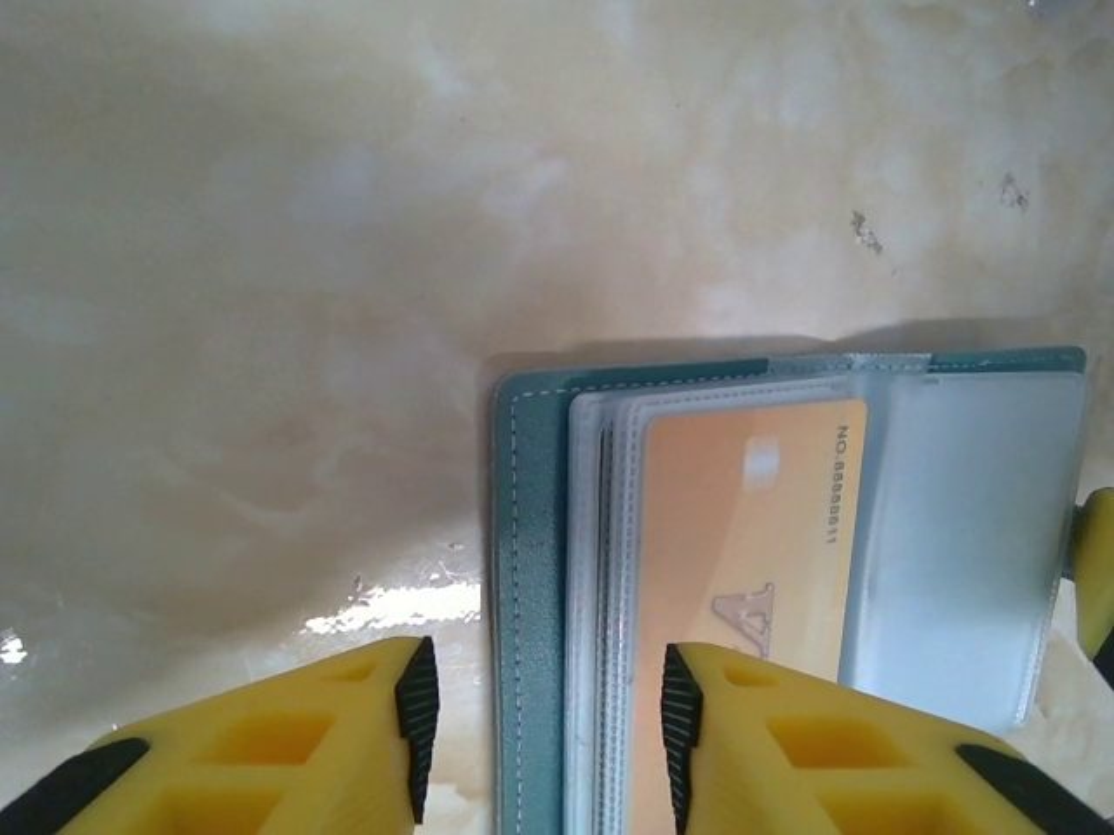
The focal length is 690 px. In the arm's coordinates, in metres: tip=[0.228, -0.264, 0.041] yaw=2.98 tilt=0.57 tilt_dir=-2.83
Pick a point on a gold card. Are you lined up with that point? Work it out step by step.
Gold card: at (749, 583)
Where the gripper would land: (468, 592)
Gap right in the image ~ 0.050 m
Gap up in the image ~ -0.004 m
Image right, in the arm's axes = (cos(yaw), sin(yaw)) = (cos(2.98), sin(2.98)) = (-0.987, 0.161)
Image up, in the arm's axes = (-sin(yaw), cos(yaw)) = (-0.161, -0.987)
Move = gap right * image right + gap up * image up = 0.050 * (-0.987, 0.161) + (-0.004) * (-0.161, -0.987) = (-0.049, 0.012) m
Goal = tip + move = (0.228, -0.264) + (-0.049, 0.012) = (0.179, -0.252) m
Length of the move = sqrt((-0.049)**2 + 0.012**2) = 0.050 m
Lined up (within 0.02 m)? 0.050 >= 0.02, so no
